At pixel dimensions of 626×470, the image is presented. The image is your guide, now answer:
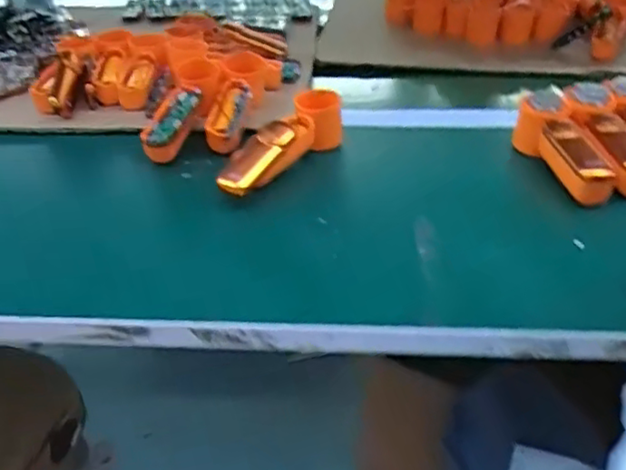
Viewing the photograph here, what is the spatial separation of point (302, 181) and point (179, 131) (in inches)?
4.56

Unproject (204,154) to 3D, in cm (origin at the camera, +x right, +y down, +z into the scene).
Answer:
(-9.7, -7.2, 58.7)

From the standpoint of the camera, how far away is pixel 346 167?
618 mm

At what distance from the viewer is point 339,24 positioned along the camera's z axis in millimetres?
890

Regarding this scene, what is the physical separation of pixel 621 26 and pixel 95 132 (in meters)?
0.622

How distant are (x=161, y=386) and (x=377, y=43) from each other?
0.658m

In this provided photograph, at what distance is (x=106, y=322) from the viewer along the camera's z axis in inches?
16.39

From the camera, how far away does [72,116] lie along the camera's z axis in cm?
64.6

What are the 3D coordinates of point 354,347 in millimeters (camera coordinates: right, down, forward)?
(26, 71, 418)

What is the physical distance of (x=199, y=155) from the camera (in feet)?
1.924

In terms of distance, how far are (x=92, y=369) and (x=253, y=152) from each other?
2.311 ft

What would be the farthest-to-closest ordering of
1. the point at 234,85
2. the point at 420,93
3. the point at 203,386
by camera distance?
the point at 203,386, the point at 420,93, the point at 234,85

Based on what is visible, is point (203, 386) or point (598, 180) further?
point (203, 386)

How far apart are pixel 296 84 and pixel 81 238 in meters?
0.277

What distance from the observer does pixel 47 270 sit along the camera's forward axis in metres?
0.684

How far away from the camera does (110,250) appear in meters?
0.671

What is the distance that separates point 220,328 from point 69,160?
29.0 cm

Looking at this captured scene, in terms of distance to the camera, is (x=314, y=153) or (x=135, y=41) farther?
(x=135, y=41)

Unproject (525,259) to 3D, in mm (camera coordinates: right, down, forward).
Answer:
(219, 26, 676)

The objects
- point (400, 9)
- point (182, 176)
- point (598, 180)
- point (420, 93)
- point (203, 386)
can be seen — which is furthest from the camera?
point (203, 386)

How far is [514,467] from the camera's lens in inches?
22.62

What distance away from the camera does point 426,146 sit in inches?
25.32
